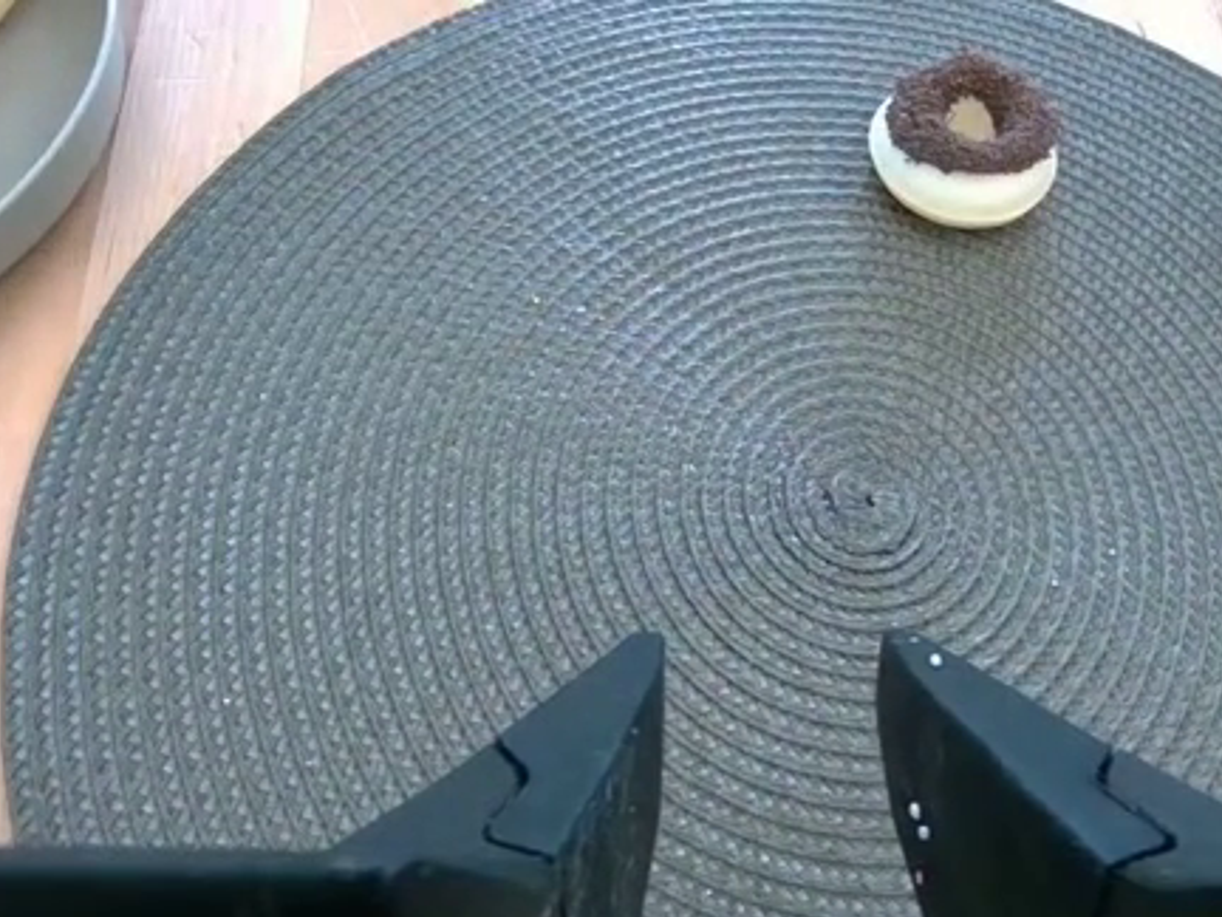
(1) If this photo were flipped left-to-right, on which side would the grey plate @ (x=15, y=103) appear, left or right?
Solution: right
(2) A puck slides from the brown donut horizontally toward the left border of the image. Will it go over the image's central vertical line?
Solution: yes
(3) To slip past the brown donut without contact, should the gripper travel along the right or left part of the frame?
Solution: left
